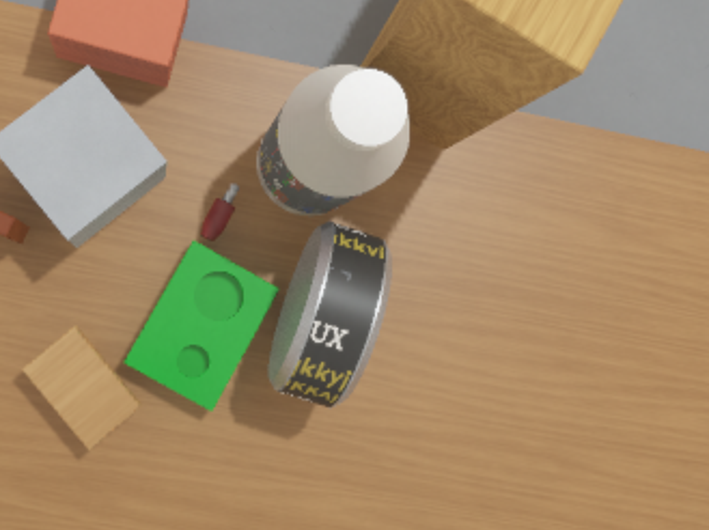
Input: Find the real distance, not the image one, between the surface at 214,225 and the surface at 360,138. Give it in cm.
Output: 14
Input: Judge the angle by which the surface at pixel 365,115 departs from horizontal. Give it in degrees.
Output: 0
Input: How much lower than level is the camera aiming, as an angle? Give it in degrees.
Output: 78
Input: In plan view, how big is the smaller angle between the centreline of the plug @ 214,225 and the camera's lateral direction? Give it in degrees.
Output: 62
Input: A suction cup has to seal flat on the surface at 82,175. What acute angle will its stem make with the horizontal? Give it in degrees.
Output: 90
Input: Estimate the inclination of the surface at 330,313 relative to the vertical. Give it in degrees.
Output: 87
